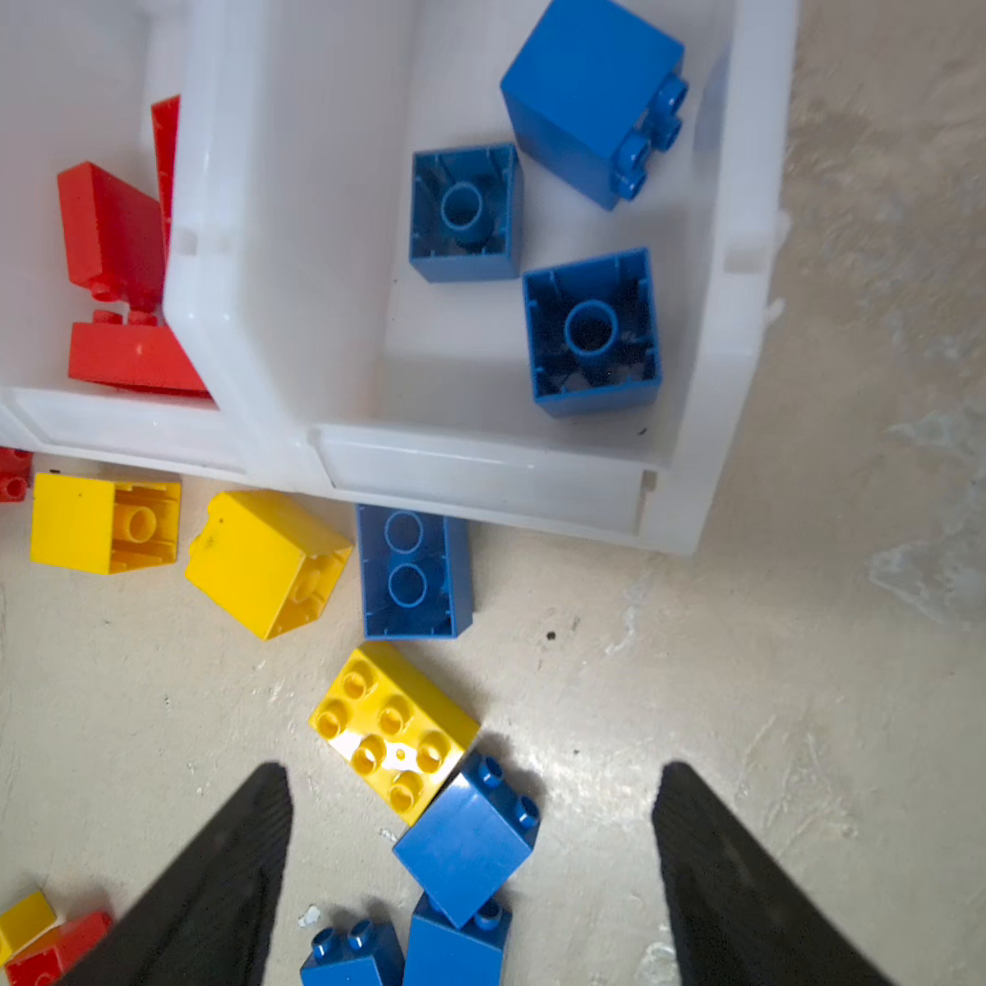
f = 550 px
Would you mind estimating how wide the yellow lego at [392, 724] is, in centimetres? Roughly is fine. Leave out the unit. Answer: 5
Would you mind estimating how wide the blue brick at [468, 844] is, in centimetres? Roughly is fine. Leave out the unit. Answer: 4
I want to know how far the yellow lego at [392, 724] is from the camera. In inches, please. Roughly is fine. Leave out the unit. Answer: 7
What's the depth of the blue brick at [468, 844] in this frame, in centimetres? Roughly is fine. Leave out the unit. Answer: 18
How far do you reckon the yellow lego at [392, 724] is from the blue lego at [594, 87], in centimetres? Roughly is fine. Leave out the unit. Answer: 19
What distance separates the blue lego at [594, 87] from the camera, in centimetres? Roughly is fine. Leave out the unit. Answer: 15
